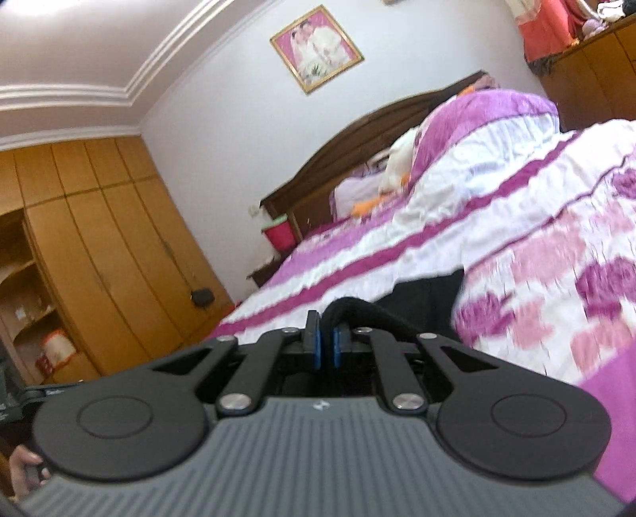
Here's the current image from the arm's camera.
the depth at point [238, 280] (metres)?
About 2.931 metres.

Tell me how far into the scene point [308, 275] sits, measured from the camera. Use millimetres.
About 1102 millimetres.

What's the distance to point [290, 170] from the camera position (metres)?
About 2.454 metres.

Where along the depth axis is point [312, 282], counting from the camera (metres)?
About 0.964 metres.

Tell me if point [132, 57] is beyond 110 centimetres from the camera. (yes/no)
Yes.

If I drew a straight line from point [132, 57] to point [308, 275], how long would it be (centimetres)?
About 247.0 centimetres.

